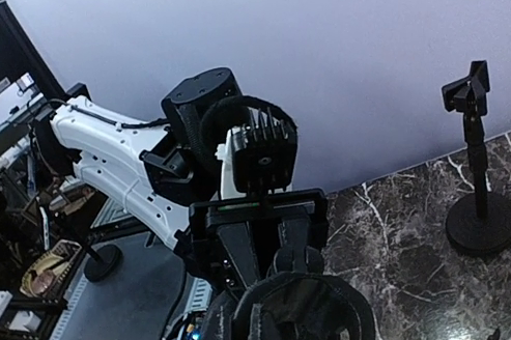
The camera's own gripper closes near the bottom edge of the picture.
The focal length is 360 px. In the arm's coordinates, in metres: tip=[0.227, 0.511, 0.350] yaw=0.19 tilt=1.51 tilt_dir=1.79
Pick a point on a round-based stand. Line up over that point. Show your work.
Round-based stand: pixel (473, 236)
Spot straight below the gripper: (240, 325)
Error right in the picture ≈ 0.184 m
Error up in the picture ≈ 0.225 m
Picture right, in the arm's axes = (cos(yaw), sin(yaw)) = (cos(0.19), sin(0.19)) = (0.982, 0.189)
Picture up, in the arm's axes = (-sin(yaw), cos(yaw)) = (-0.189, 0.982)
Move = error right × picture right + error up × picture up = 0.184 × (0.982, 0.189) + 0.225 × (-0.189, 0.982) = (0.138, 0.256) m
Goal = tip + move = (0.227, 0.511) + (0.138, 0.256) = (0.365, 0.767) m
Distance to move = √(0.138² + 0.256²) = 0.291 m
Lined up before moving (within 0.02 m)? 0.291 ≥ 0.02, so no
